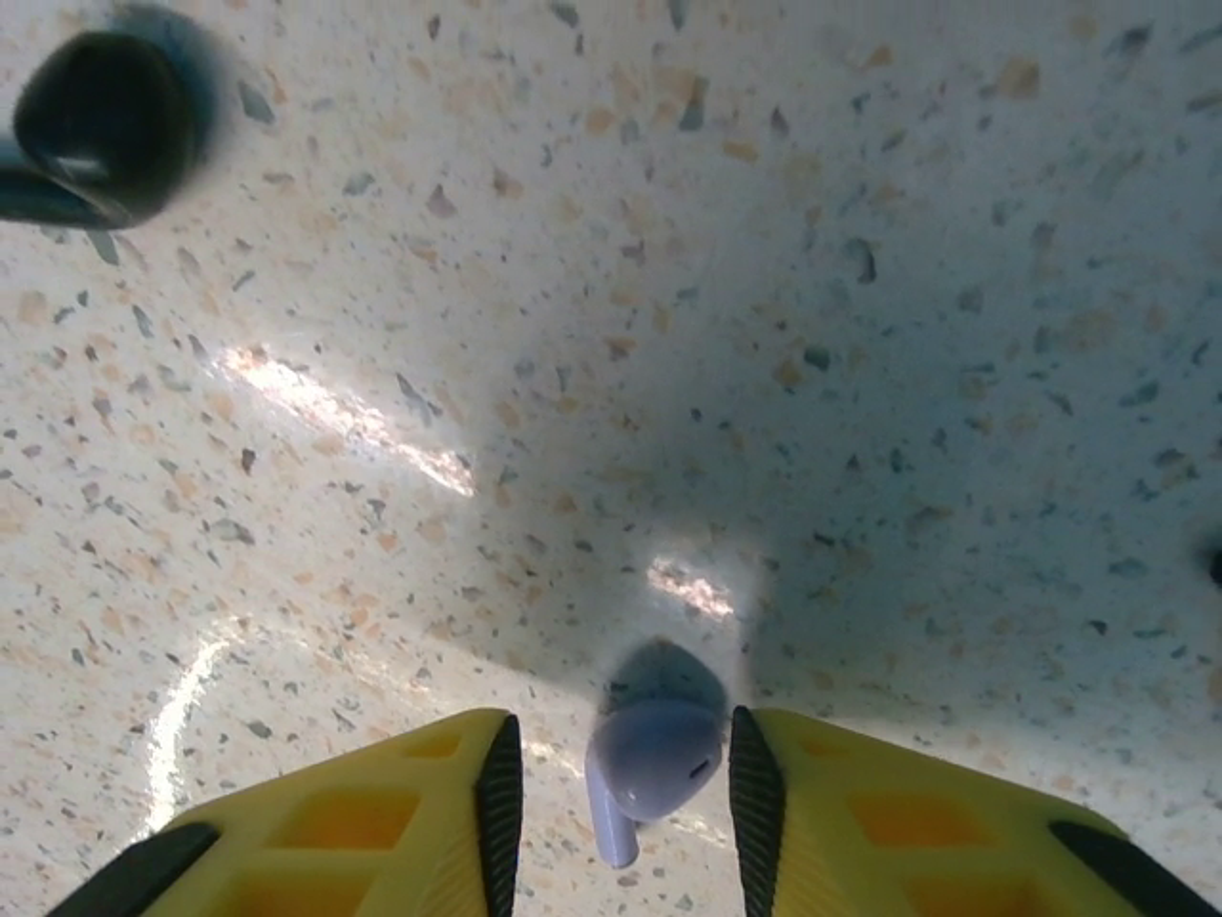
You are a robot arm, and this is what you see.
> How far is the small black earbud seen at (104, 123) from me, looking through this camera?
around 0.070 m
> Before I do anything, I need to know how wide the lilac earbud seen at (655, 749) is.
around 0.014 m
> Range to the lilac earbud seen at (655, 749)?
around 0.095 m
